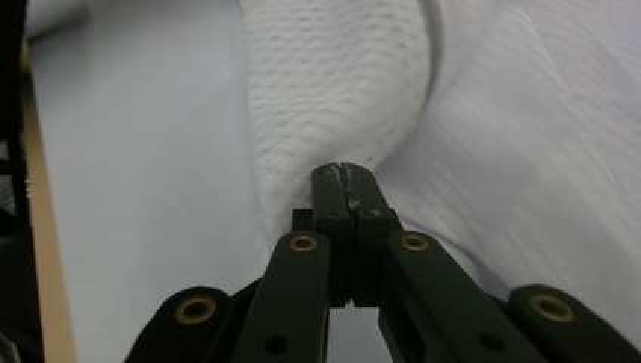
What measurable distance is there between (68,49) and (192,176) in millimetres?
211

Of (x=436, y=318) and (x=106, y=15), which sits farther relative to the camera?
(x=106, y=15)

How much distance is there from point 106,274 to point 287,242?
0.147m

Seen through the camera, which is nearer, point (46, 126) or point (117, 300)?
point (117, 300)

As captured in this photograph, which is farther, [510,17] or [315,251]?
[510,17]

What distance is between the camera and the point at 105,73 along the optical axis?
256mm

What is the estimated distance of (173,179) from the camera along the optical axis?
0.621 ft

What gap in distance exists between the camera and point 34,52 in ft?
0.975

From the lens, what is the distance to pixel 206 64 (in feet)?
0.760

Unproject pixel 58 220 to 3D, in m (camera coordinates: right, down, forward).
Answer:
(-0.158, 0.024, 0.197)

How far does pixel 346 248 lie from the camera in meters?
0.082

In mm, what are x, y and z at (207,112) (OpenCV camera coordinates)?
(-71, -43, 208)

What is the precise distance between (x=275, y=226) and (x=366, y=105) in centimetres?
7.2

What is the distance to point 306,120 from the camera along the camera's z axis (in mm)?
154

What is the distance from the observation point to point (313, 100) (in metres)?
0.162

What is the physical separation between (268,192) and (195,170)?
0.069 metres

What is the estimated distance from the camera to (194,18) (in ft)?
0.859
